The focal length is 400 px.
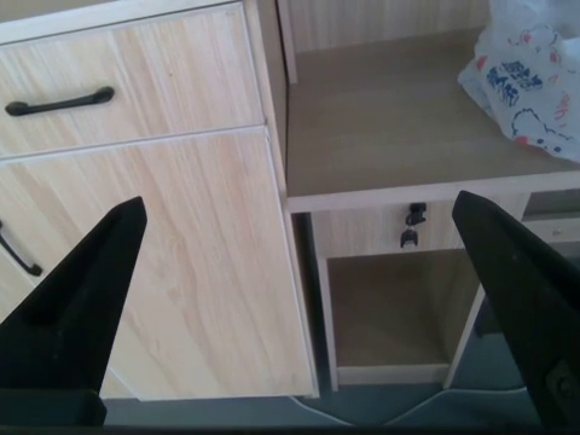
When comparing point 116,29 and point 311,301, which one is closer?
point 116,29

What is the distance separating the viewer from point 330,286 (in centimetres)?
65.6

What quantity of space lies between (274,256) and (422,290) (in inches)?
21.45

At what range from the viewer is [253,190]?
468 millimetres

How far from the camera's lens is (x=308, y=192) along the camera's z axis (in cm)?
48.5

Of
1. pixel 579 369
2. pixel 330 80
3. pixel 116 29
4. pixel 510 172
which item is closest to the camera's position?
pixel 579 369

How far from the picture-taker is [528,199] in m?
0.504

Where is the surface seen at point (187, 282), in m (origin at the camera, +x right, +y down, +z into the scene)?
(-0.152, 0.096, 0.571)

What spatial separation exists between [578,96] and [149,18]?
0.409 metres

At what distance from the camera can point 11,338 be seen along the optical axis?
7.1 centimetres

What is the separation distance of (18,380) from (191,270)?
497 millimetres

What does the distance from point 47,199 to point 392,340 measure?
73.3 cm

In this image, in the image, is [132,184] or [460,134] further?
[460,134]

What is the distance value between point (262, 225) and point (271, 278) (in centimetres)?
10.5

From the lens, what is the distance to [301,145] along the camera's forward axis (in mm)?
550

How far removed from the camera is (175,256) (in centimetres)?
53.5

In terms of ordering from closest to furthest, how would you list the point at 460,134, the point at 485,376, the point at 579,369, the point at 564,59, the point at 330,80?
the point at 579,369, the point at 564,59, the point at 460,134, the point at 330,80, the point at 485,376

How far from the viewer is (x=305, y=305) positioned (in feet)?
2.097

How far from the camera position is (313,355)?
31.79 inches

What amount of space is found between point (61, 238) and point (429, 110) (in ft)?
1.757

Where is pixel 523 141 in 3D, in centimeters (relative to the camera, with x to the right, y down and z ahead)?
(27.5, -8.9, 48.9)

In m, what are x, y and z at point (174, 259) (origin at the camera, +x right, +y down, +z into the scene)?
(-0.162, 0.058, 0.538)

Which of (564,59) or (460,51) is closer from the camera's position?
(564,59)
